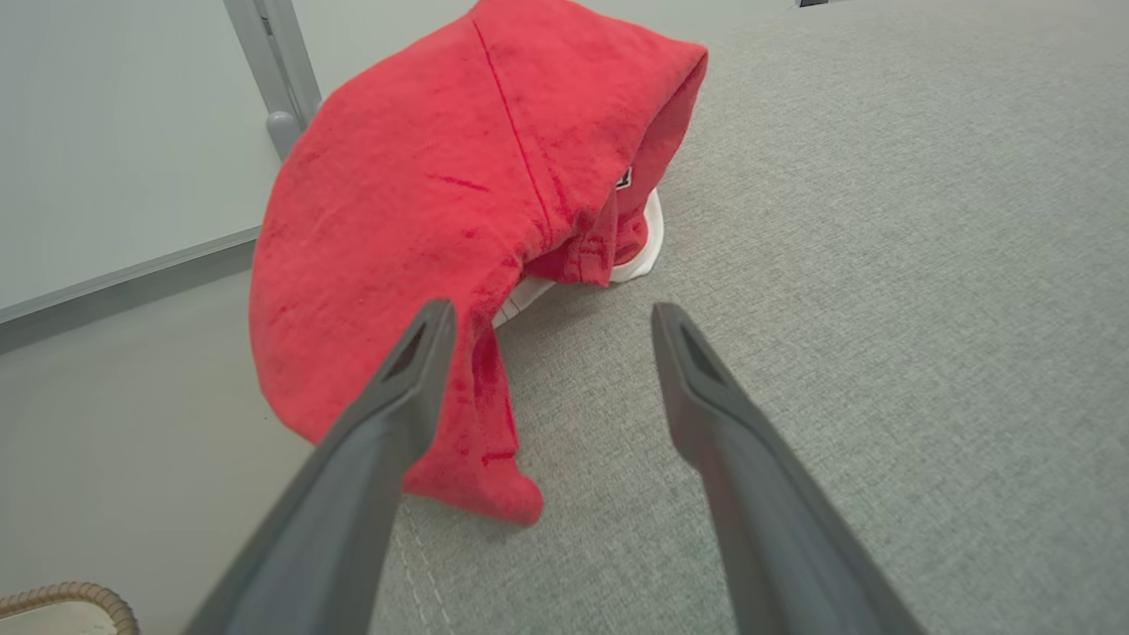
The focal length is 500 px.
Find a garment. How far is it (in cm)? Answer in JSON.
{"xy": [446, 197], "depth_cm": 14.5}
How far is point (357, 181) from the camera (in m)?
0.161
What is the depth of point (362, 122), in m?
0.165
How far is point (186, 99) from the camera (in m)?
0.628
